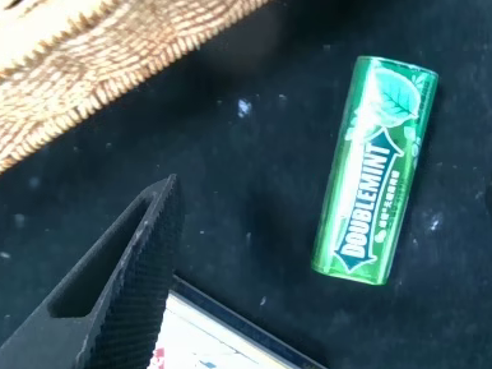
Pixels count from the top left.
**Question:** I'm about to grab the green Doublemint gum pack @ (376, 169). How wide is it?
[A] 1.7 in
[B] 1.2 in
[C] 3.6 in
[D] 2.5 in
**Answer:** [B] 1.2 in

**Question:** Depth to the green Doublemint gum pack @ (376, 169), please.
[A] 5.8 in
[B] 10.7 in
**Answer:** [A] 5.8 in

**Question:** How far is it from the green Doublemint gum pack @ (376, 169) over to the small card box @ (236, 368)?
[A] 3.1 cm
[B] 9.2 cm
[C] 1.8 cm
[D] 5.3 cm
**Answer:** [B] 9.2 cm

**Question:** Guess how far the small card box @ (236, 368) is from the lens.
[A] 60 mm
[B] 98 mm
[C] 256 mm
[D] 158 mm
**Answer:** [D] 158 mm

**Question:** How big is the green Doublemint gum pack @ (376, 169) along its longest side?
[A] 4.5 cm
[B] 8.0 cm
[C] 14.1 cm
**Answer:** [B] 8.0 cm

